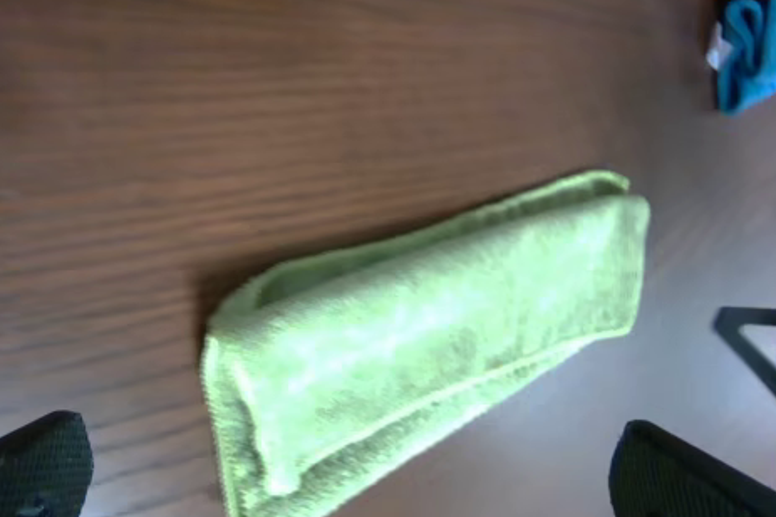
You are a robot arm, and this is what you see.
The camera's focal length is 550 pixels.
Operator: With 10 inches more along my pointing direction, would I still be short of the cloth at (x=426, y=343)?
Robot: no
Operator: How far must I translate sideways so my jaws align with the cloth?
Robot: 1.5 inches right
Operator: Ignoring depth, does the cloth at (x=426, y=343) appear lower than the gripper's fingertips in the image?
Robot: no
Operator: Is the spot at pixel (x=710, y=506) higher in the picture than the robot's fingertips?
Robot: no
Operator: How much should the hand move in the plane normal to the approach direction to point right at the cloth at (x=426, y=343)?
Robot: 1.5 inches right, 3.3 inches down
